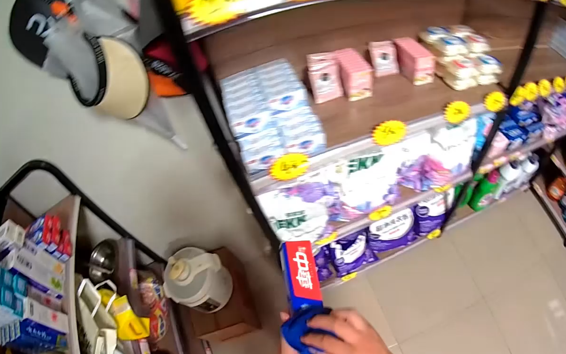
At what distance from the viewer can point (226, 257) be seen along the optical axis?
148.6cm

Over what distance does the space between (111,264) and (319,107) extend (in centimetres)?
112.1

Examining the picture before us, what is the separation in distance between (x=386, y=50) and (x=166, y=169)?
0.951 meters

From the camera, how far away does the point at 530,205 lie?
156.5 cm

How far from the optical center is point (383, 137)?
71.4 centimetres

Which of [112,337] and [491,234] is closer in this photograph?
[112,337]

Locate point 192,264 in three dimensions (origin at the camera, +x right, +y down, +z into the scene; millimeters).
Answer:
(-417, 374, 1212)

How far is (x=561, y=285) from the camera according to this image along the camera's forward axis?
49.05 inches

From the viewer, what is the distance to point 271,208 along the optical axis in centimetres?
89.9

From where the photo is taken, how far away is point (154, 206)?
1.234 m

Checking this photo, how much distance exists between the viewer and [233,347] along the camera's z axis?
1.522 m

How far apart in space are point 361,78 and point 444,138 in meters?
0.385

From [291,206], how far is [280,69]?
404mm

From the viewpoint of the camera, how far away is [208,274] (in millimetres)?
1213

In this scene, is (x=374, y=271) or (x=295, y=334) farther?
(x=374, y=271)

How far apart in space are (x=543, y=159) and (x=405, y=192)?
1286 millimetres

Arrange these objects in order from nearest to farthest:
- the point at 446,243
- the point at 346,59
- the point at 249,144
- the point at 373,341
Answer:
the point at 373,341 → the point at 249,144 → the point at 346,59 → the point at 446,243

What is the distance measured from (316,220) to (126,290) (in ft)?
2.734

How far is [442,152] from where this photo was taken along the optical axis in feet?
3.055

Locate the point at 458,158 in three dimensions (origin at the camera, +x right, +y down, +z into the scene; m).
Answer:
(0.657, -0.085, 0.953)

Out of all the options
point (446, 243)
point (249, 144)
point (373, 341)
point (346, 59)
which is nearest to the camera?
point (373, 341)

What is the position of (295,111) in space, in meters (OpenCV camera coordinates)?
(0.028, -0.170, 0.739)

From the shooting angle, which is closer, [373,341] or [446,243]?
[373,341]
